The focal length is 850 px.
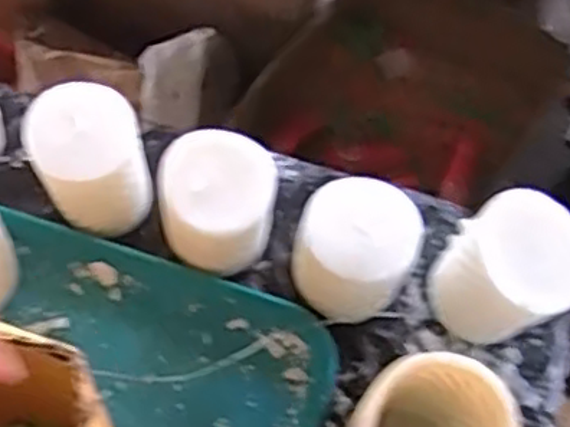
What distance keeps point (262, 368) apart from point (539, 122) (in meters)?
0.978

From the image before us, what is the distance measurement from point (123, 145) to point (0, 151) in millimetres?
135

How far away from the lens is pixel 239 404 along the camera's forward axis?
0.547 meters

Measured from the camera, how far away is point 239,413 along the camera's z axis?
545 millimetres

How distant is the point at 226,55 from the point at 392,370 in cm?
90.3

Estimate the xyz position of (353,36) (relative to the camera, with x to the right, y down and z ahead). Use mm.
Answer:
(106, -277, 1347)

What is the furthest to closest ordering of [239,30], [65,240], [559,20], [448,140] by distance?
1. [559,20]
2. [448,140]
3. [239,30]
4. [65,240]

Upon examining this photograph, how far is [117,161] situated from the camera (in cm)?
51.6

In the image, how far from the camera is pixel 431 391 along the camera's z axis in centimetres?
53.4

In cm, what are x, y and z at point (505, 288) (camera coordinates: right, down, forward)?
(12.8, 4.4, 50.6)

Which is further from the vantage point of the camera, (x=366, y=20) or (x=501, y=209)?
(x=366, y=20)

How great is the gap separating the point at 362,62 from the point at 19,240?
894 millimetres

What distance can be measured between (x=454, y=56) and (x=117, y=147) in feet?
3.055

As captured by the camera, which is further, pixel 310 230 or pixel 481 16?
pixel 481 16

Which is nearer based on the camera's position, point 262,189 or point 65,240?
point 262,189

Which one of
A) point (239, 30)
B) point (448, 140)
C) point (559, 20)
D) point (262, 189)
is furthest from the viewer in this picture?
point (559, 20)

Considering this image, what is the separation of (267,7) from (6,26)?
408mm

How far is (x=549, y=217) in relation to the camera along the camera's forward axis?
20.50 inches

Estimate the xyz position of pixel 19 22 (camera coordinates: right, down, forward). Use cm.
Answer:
(-40.7, -29.3, 128.9)

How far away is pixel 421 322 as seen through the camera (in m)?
0.596

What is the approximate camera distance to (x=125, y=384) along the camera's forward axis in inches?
21.40

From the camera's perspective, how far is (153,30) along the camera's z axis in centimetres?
128.7

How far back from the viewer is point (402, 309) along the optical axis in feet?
1.957
